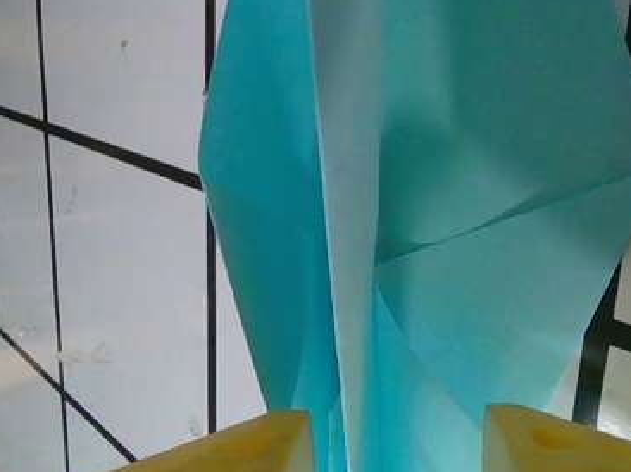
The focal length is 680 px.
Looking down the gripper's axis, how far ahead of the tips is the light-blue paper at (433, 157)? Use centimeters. 2.8
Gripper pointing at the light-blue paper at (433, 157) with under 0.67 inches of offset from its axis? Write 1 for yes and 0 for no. 0
